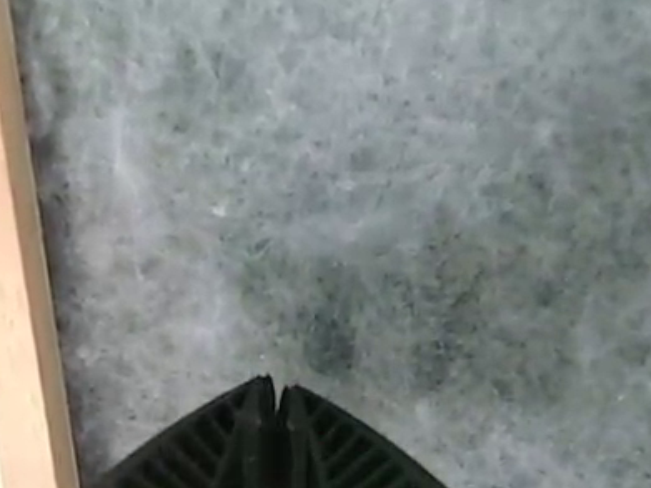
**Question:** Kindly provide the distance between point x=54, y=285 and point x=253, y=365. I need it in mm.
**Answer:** Around 39 mm.

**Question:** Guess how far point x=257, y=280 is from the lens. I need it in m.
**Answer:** It's about 0.13 m away.

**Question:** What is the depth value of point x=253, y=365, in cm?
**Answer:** About 14 cm from the camera.

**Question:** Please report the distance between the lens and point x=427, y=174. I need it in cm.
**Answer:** Approximately 13 cm.

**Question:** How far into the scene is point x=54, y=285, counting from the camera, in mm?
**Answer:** Around 135 mm.

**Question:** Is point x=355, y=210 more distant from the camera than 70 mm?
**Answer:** yep

